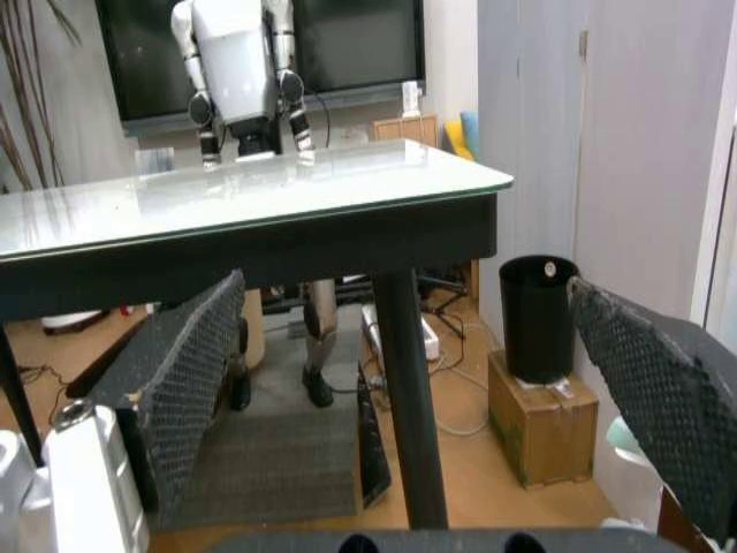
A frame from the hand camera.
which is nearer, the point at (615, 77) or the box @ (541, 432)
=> point at (615, 77)
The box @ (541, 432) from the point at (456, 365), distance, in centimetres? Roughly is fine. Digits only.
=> 60
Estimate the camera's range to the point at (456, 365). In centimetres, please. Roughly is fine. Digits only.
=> 159
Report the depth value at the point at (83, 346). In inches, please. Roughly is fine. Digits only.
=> 84
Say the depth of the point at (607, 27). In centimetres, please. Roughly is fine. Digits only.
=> 87
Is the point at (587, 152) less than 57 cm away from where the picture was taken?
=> No.
